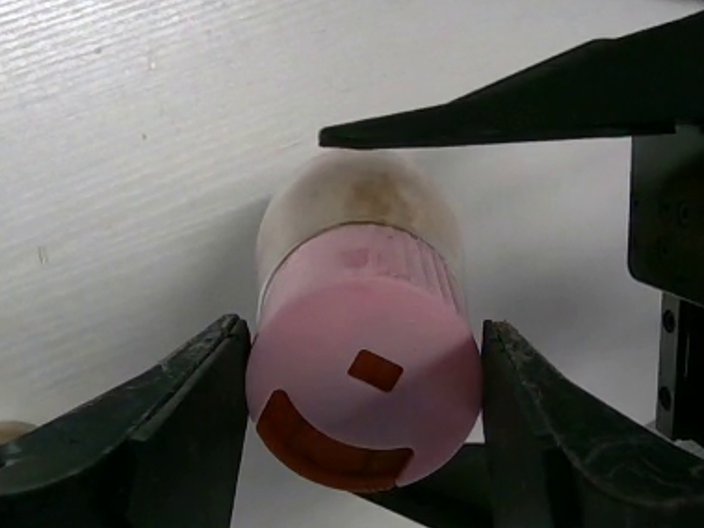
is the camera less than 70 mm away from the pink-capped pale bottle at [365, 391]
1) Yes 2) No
2)
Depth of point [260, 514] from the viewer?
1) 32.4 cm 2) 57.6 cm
1)
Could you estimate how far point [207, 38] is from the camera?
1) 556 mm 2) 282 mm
2)
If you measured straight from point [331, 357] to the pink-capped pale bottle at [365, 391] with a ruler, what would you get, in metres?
0.009 m
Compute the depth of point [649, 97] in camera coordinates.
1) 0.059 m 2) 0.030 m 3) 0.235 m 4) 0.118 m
4)
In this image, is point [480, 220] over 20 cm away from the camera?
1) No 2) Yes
2)
